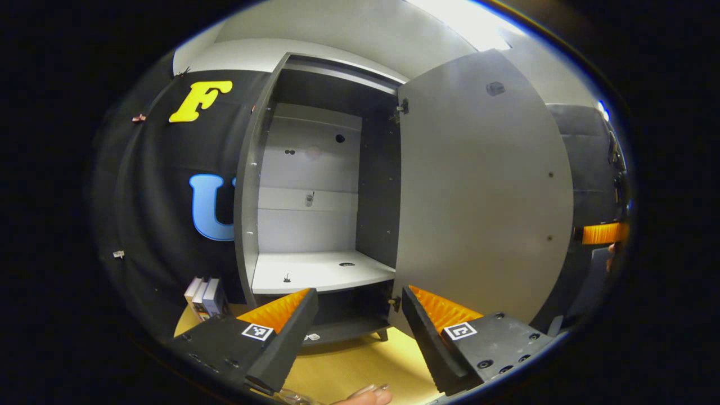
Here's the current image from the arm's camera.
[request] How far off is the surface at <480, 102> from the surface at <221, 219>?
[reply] About 891 mm
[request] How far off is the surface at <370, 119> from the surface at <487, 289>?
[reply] About 684 mm
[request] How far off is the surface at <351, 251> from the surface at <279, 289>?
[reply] About 375 mm
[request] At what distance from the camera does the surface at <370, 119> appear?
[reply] About 611 mm
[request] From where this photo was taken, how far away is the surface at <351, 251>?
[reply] About 644 mm
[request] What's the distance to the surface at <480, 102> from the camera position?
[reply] About 218 mm
